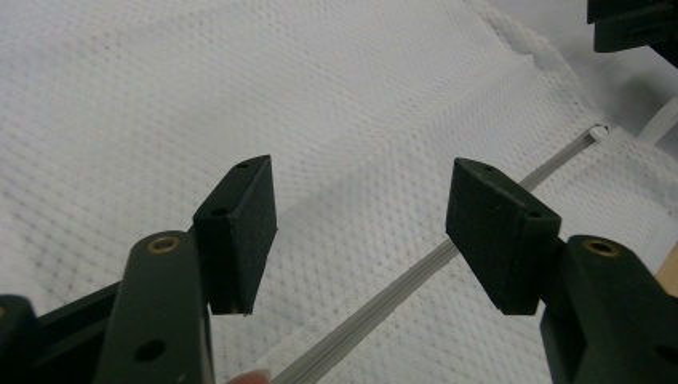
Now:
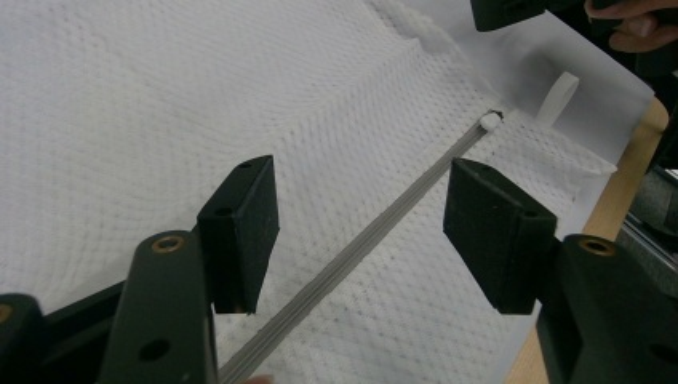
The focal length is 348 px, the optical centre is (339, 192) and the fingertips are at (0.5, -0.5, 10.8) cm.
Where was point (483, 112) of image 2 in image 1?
[590, 124]
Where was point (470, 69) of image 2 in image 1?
[579, 87]
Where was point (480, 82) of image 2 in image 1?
[586, 99]
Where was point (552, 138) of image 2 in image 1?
[655, 155]
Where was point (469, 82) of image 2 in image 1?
[577, 98]
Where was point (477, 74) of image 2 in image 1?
[583, 92]
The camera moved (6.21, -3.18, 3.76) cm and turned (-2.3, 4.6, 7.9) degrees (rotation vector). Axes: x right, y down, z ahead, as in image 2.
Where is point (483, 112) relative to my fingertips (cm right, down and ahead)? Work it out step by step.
Same point in image 1: (590, 124)
Lens distortion: small
Corrected for the turn = (590, 124) rotated by (2.3, -4.6, -7.9) degrees = (540, 83)
Parallax in x = 540 − 483 = 57 px
Pixels from centre = 540 − 339 = 201 px
Depth = (focal length × move right − pixels from centre × move ahead) ÷ parallax = (348 × 6.21 − 201 × 3.76) ÷ 57 = (2161.08 − 755.76) ÷ 57 = 1405.32 ÷ 57 = 24.7 cm
Right of the camera = (x − centre x) × depth ÷ focal length = (483 − 339) × 24.7 ÷ 348 = 10.2 cm
Down from the camera = (y − centre y) × depth ÷ focal length = (112 − 192) × 24.7 ÷ 348 = -5.7 cm
Offset = (right, down, depth) − fingertips = (10.2, -5.7, 24.7) − (0.5, -0.5, 10.8) = (9.7, -5.2, 13.9) cm
Would closing now pinch that exact spot? no
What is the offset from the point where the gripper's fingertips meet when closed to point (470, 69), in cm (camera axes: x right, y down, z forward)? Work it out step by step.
Same point in image 1: (579, 87)
Lens distortion: small
Corrected for the turn = (579, 87) rotated by (2.3, -4.6, -7.9) degrees = (526, 48)
Parallax in x = 526 − 470 = 56 px
Pixels from centre = 526 − 339 = 187 px
Depth = (focal length × move right − pixels from centre × move ahead) ÷ parallax = (348 × 6.21 − 187 × 3.76) ÷ 56 = (2161.08 − 703.12) ÷ 56 = 1457.96 ÷ 56 = 26.0 cm
Right of the camera = (x − centre x) × depth ÷ focal length = (470 − 339) × 26.0 ÷ 348 = 9.8 cm
Down from the camera = (y − centre y) × depth ÷ focal length = (69 − 192) × 26.0 ÷ 348 = -9.2 cm
Offset = (right, down, depth) − fingertips = (9.8, -9.2, 26.0) − (0.5, -0.5, 10.8) = (9.3, -8.7, 15.2) cm
Would closing now pinch that exact spot? no
